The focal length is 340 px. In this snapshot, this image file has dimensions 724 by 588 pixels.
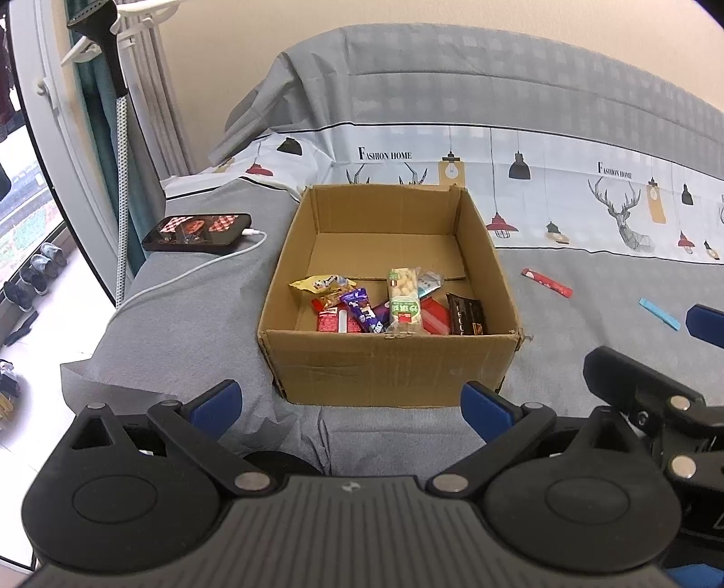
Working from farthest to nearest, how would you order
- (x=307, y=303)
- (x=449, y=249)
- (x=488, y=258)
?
(x=449, y=249) → (x=307, y=303) → (x=488, y=258)

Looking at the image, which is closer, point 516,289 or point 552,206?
point 516,289

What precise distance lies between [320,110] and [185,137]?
554 mm

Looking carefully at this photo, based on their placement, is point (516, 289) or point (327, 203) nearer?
point (516, 289)

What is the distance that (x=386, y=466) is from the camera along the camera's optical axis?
14.21 inches

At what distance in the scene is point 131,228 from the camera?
77.7 cm

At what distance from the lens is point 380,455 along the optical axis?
37.0cm

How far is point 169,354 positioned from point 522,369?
0.45 metres

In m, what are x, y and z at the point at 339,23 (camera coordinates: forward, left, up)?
(0.668, 0.036, 0.739)

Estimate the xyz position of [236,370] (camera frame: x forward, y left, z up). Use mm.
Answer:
(318, 117, -69)

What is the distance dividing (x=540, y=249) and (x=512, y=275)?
4.79 inches

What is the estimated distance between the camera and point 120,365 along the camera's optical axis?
276 millimetres

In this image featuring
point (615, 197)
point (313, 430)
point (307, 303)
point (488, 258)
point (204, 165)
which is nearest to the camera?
point (313, 430)

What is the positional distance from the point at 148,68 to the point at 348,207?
75.6 centimetres

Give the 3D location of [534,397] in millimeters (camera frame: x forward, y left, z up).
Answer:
(397, -246, -131)

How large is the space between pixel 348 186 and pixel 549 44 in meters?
0.65

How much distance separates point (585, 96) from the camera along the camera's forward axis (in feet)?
1.87

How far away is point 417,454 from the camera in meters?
0.36

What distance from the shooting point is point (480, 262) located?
1.559 feet

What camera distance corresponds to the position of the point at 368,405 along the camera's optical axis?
41.2 centimetres

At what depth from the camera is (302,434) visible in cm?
39.4

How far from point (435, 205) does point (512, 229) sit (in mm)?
220

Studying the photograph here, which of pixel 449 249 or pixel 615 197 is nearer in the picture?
pixel 449 249
